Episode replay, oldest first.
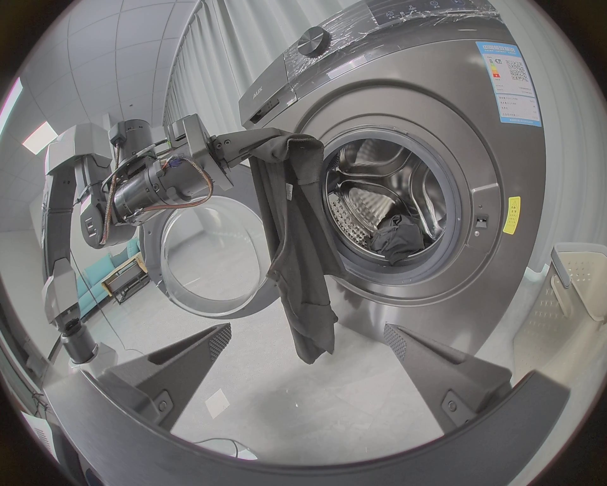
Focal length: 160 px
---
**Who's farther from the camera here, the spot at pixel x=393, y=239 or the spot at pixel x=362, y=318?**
The spot at pixel x=362, y=318.

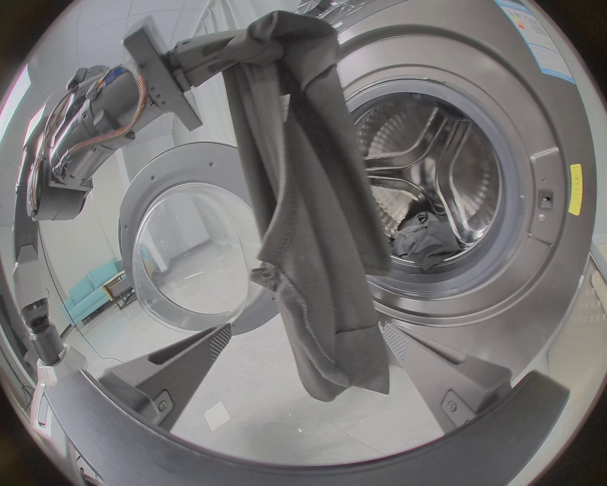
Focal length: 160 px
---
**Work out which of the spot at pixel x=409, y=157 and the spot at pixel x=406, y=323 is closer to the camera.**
The spot at pixel x=406, y=323.

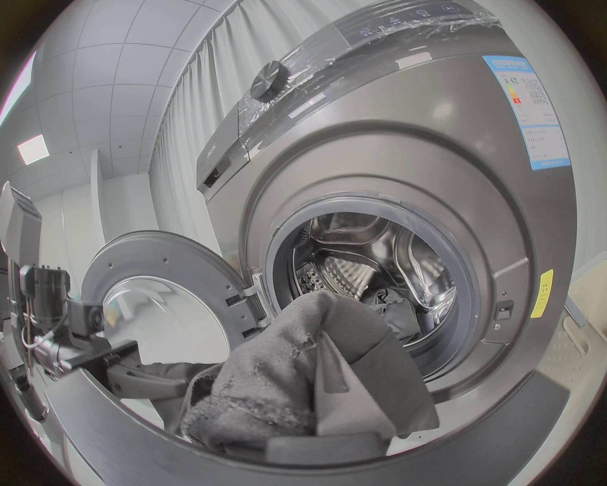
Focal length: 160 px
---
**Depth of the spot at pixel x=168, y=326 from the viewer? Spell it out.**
Twenty-four centimetres.

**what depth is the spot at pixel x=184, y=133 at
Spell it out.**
One hundred thirty-four centimetres.

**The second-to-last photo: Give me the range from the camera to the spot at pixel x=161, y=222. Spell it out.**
Twenty-six centimetres.

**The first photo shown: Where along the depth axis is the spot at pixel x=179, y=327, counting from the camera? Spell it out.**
Eighty-one centimetres.

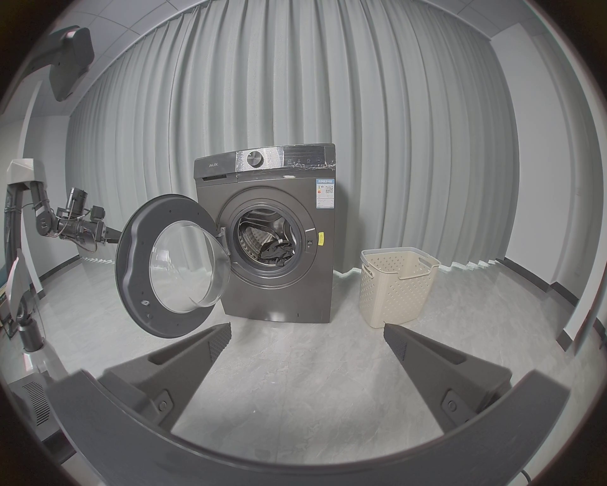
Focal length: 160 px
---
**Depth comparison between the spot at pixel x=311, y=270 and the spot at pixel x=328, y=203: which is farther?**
The spot at pixel x=311, y=270.

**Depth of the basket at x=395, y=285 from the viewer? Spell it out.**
Sixty-six centimetres.

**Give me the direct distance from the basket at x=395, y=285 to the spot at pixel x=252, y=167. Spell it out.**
Seventy-seven centimetres.

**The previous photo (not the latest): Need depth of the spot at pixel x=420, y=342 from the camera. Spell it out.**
Twenty-two centimetres.

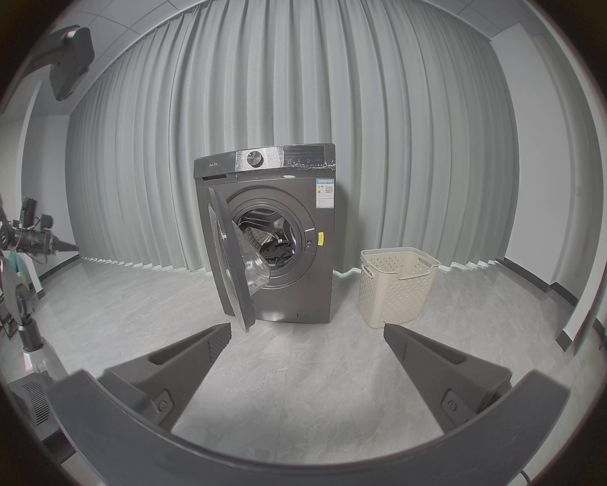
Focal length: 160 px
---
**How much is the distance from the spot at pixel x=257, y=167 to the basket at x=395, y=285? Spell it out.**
Seventy-five centimetres.

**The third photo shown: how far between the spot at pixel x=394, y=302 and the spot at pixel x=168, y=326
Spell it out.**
Forty-nine centimetres.

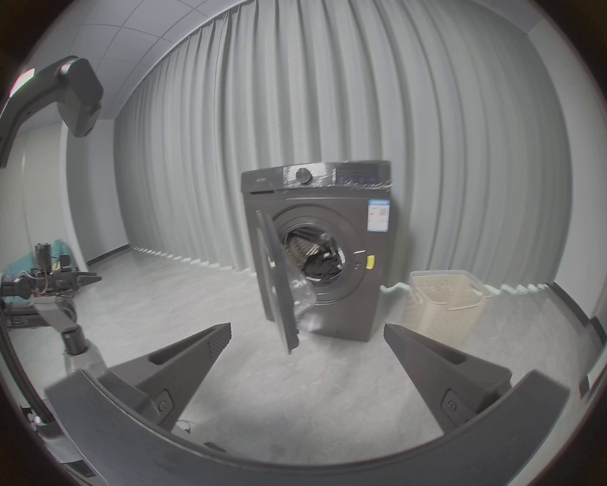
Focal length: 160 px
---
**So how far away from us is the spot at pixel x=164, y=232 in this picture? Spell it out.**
One hundred eighty-one centimetres.

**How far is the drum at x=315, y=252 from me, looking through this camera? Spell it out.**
One hundred centimetres.

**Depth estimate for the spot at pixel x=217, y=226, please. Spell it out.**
One hundred forty-six centimetres.

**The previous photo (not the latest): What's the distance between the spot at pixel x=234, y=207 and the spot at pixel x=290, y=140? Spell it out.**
Sixty-five centimetres.

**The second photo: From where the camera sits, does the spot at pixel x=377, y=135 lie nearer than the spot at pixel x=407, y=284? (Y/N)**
N.

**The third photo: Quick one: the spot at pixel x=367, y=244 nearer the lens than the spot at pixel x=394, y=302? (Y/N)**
N.

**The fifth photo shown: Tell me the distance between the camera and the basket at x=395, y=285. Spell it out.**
Sixty-six centimetres.

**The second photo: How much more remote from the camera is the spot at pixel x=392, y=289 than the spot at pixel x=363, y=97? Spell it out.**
Eleven centimetres.

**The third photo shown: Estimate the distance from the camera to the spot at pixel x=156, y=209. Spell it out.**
Two hundred sixty-four centimetres.

